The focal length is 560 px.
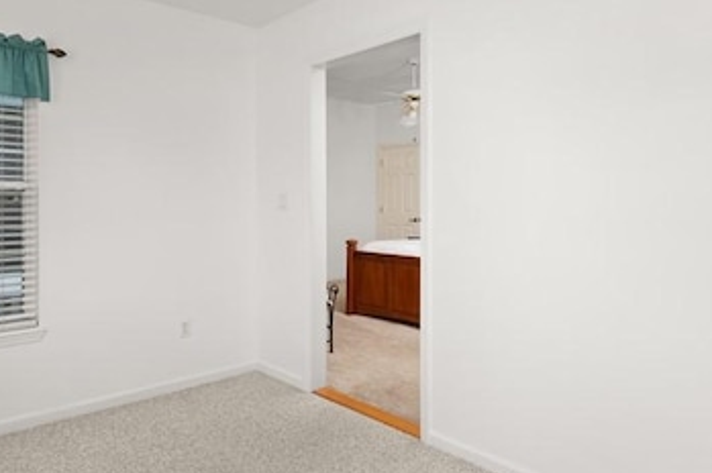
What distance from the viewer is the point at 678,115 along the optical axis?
2037 mm

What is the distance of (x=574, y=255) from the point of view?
2.39m

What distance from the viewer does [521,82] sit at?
2.53 meters

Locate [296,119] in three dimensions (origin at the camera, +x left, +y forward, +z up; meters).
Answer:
(0.41, 3.90, 0.83)

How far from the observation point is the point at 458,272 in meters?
2.86

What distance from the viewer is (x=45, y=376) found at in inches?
134

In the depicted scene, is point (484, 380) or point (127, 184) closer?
point (484, 380)

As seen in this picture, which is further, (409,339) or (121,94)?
(409,339)

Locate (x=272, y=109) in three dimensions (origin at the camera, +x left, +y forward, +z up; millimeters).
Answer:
(613, 4110, 955)

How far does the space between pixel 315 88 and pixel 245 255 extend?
1.38m

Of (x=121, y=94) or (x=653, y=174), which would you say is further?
(x=121, y=94)

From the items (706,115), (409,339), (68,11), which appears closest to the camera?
(706,115)

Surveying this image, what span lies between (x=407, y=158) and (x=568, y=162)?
18.2 feet

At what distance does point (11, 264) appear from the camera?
10.7 ft

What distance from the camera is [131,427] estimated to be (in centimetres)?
333

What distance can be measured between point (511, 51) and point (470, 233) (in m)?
0.89

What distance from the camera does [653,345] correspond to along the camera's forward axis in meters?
2.16

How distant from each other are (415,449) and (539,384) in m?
0.83

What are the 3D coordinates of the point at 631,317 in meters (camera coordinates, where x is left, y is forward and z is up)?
(-1.09, 2.22, -0.31)

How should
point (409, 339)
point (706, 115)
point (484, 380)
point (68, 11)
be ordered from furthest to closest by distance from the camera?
point (409, 339), point (68, 11), point (484, 380), point (706, 115)

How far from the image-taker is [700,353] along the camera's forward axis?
6.69ft

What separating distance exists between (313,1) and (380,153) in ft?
14.7

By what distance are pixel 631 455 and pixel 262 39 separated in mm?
3567
